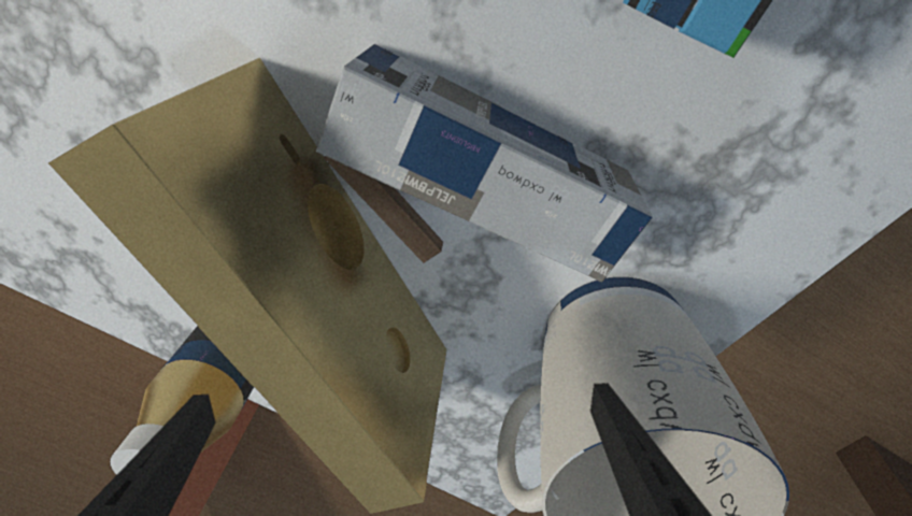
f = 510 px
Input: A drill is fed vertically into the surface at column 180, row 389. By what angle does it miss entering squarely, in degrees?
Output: 69
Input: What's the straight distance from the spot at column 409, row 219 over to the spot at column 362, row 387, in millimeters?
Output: 87
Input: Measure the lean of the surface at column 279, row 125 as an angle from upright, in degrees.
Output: 0
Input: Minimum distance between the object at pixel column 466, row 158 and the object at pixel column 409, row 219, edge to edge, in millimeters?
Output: 10
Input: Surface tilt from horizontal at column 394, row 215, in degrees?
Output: 0
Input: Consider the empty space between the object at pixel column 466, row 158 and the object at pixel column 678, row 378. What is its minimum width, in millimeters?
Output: 28
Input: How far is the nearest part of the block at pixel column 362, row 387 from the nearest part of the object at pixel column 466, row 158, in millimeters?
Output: 24
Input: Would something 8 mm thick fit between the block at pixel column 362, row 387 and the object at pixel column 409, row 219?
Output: nope
